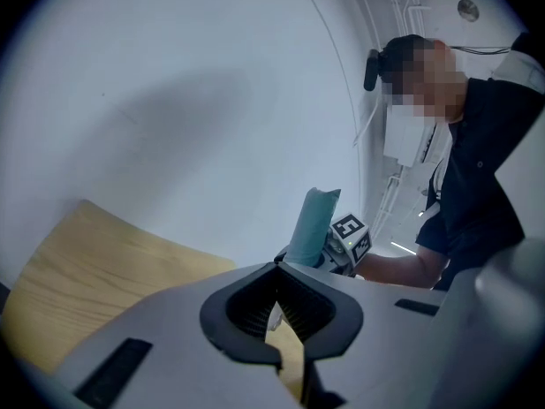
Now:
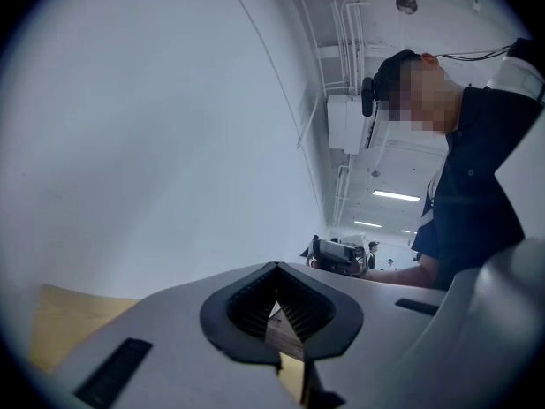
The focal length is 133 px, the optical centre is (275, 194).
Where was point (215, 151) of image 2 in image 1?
[277, 135]
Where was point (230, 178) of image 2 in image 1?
[285, 161]
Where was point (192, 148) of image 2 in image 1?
[259, 128]
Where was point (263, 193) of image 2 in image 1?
[310, 182]
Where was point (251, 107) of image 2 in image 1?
[313, 101]
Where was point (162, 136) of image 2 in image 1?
[236, 113]
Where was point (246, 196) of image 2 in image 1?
[295, 181]
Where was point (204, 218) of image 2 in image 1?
[256, 190]
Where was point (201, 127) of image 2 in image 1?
[269, 112]
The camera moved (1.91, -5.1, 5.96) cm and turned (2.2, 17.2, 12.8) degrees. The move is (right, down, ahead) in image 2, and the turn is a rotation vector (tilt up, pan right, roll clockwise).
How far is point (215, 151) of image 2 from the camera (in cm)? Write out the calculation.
Same point in image 1: (277, 135)
Lens distortion: small
Without the rotation = (277, 135) rotated by (-2.2, -17.2, -12.8) degrees = (223, 144)
Parallax in x = 223 − 215 = 8 px, too small to triangulate
Estimated depth ≈ 46.4 cm
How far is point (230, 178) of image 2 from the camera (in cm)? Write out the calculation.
Same point in image 1: (285, 161)
Lens distortion: small
Without the rotation = (285, 161) rotated by (-2.2, -17.2, -12.8) degrees = (238, 169)
Parallax in y = 169 − 178 = -9 px, too small to triangulate
Estimated depth ≈ 54.8 cm
